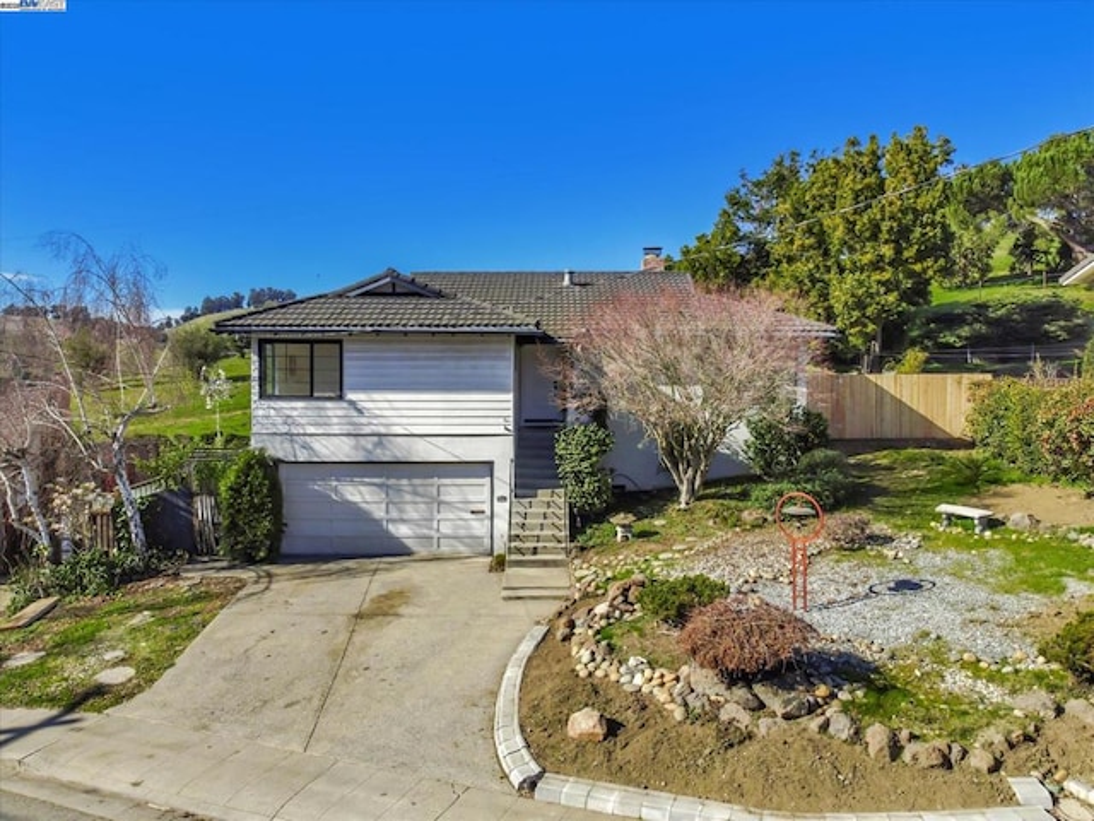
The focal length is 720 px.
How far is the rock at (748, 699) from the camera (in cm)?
695.3
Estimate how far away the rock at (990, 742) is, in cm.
618.8
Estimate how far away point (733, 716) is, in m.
6.76
